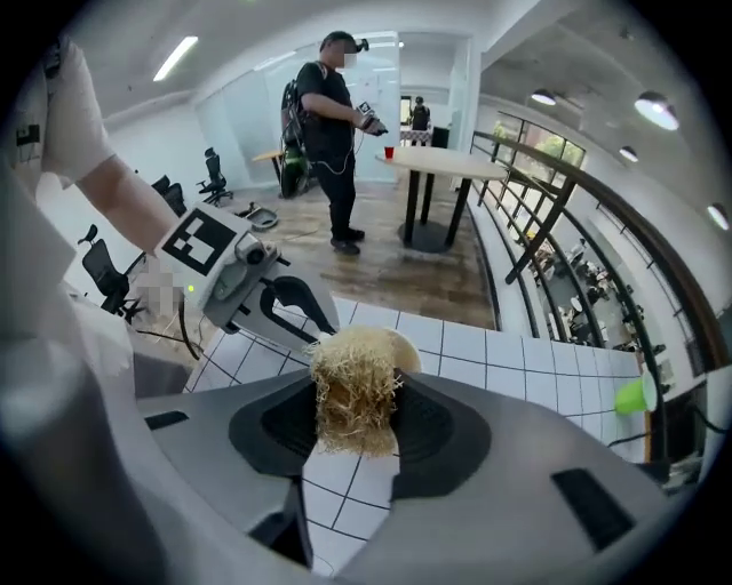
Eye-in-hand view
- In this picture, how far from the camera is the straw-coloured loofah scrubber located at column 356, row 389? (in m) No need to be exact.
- The distance between the lens and the straw-coloured loofah scrubber located at column 356, row 389 is 0.08 meters.
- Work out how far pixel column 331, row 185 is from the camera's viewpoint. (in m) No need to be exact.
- The camera sees pixel column 331, row 185 at a depth of 1.11 meters.
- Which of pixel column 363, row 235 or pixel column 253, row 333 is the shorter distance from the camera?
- Between pixel column 253, row 333 and pixel column 363, row 235, the nearer to the camera turns out to be pixel column 253, row 333.
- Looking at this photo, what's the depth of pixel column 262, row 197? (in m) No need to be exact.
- The estimated depth of pixel column 262, row 197 from the camera is 2.62 meters.
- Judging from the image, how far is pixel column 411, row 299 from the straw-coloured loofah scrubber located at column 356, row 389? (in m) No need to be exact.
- A straight line from pixel column 411, row 299 to the straw-coloured loofah scrubber located at column 356, row 389 would be 1.15 meters long.
